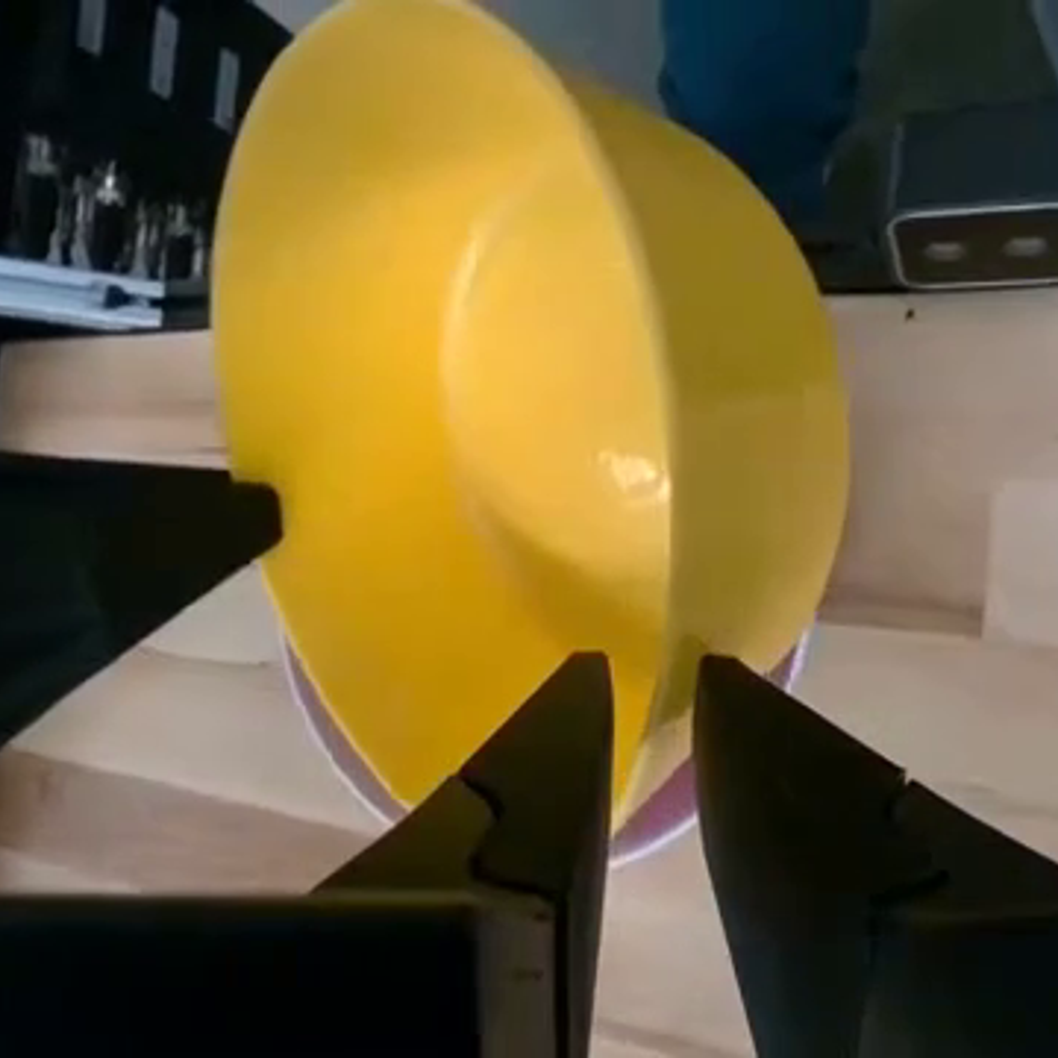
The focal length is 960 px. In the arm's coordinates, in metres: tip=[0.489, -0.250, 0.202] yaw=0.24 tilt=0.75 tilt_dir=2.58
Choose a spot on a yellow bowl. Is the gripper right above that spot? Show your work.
Yellow bowl: at (524, 339)
Where the gripper would land: (979, 696)
Gap right in the picture ≈ -0.044 m
Gap up in the picture ≈ 0.063 m
Picture right, in the arm's axes = (cos(yaw), sin(yaw)) = (cos(0.24), sin(0.24)) = (0.971, 0.238)
Picture up, in the arm's axes = (-sin(yaw), cos(yaw)) = (-0.238, 0.971)
Move = gap right × picture right + gap up × picture up = -0.044 × (0.971, 0.238) + 0.063 × (-0.238, 0.971) = (-0.058, 0.051) m
Target = tip + move = (0.489, -0.250) + (-0.058, 0.051) = (0.431, -0.199) m
Length of the move = √((-0.058)² + 0.051²) = 0.077 m
Lined up (within 0.02 m)? 0.077 ≥ 0.02, so no
